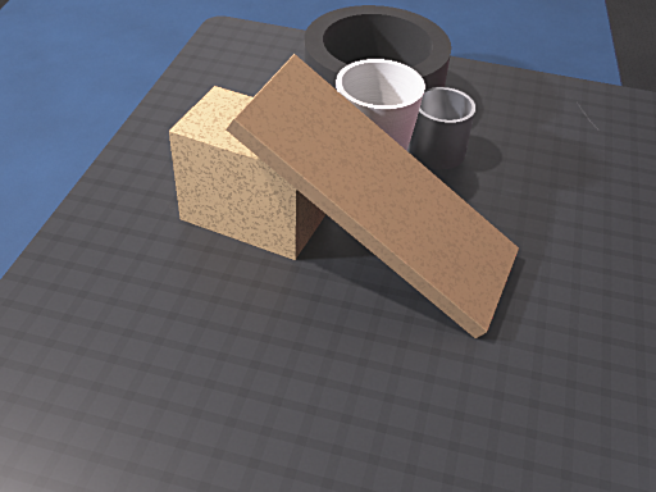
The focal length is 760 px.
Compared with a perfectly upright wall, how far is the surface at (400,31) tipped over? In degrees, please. 0°
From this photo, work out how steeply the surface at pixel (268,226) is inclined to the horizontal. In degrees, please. 90°
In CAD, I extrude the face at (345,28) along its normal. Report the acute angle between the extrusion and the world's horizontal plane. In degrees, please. 0°
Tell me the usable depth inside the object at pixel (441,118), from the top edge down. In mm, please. 32 millimeters
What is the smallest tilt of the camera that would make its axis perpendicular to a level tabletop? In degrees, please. 45°
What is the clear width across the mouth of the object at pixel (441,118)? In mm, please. 35 millimeters
